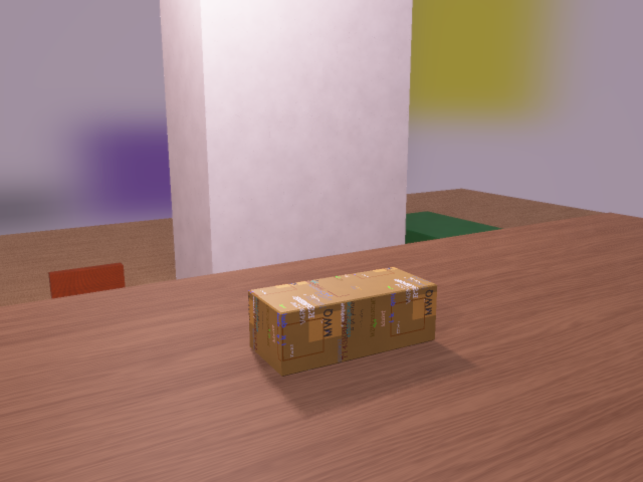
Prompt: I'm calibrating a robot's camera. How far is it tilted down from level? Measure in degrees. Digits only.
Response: 13

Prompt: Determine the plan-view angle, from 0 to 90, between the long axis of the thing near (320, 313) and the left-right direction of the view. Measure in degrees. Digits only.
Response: 29

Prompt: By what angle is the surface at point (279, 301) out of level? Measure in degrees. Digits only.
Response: 0

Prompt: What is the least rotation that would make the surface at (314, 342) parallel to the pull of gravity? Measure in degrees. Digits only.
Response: 0

